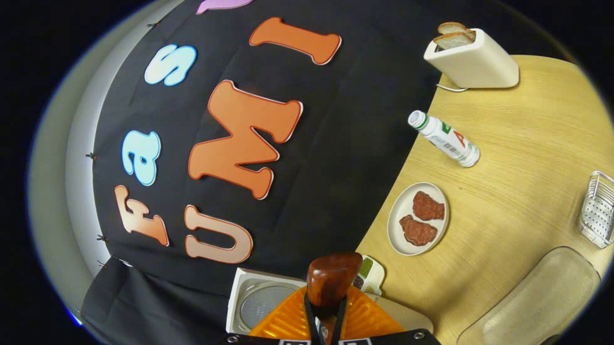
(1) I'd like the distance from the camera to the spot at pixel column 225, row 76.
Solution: 544 millimetres
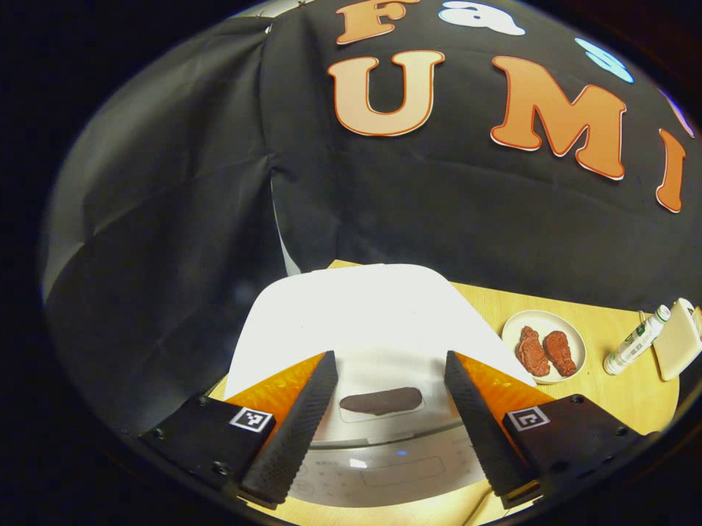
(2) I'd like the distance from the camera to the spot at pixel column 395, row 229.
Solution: 613 millimetres
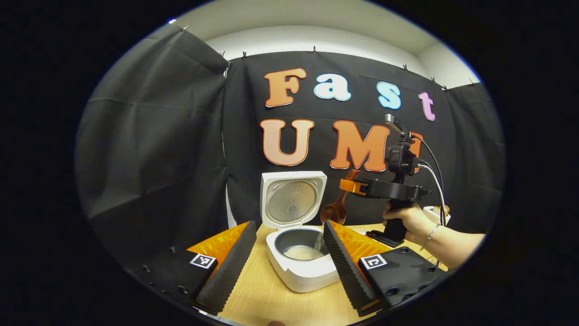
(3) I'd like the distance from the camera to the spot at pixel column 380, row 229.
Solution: 655 millimetres
